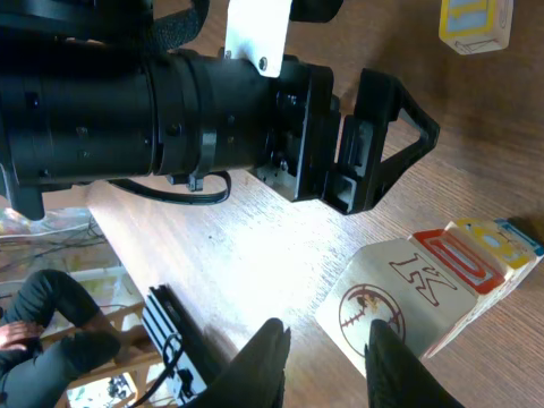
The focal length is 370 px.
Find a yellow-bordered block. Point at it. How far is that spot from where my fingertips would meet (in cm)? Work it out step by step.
Where the fingertips would meet: at (325, 337), depth ~ 9.5 cm
Yellow-bordered block: at (474, 30), depth ~ 19.8 cm
Ahead = object depth - fingertip depth = 19.8 - 9.5 = 10.3 cm
Right of the fingertips ~ 8.0 cm
Down from the fingertips ~ -12.9 cm
Straight-line distance = sqrt(ahead**2 + right**2 + down**2) = sqrt(10.3**2 + 8.0**2 + (-12.9)**2) = 18.3 cm
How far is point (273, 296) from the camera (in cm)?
35.6
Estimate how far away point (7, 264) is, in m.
1.78
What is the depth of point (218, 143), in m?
0.17
